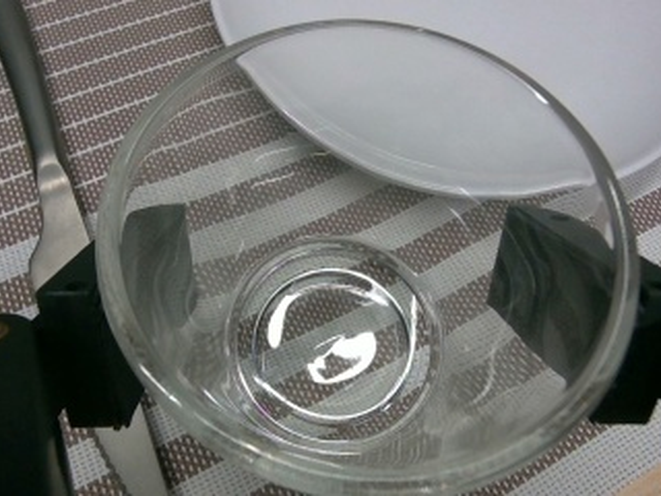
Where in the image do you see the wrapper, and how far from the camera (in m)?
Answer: No wrapper in view.
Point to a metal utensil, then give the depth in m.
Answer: 34,133, 0.150m
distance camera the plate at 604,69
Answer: 0.179m.
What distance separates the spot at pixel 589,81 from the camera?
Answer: 0.177m.
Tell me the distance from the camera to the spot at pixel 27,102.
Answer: 0.154m.
